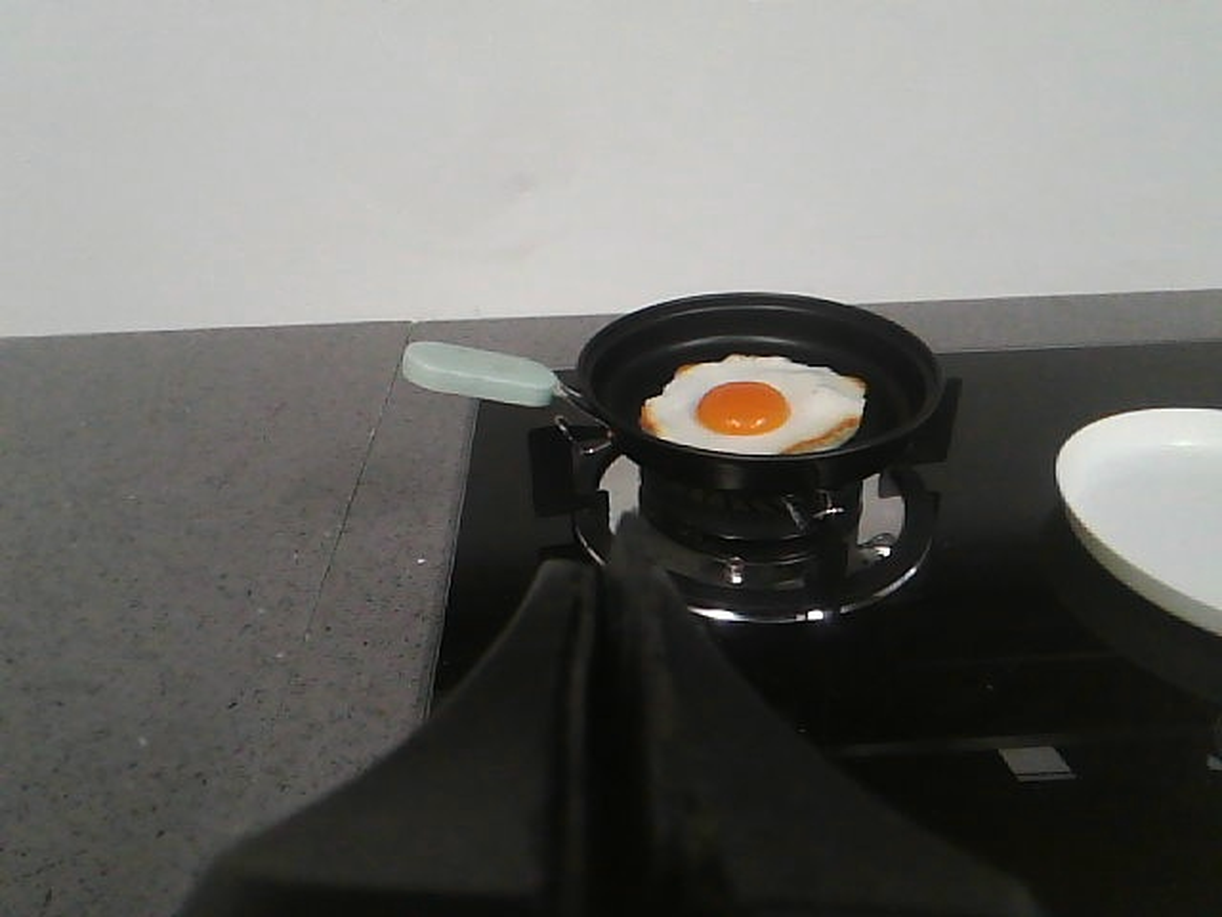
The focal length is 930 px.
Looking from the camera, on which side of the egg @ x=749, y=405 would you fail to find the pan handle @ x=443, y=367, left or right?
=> right
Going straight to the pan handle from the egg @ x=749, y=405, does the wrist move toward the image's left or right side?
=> left
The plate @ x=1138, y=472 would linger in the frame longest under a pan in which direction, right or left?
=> right
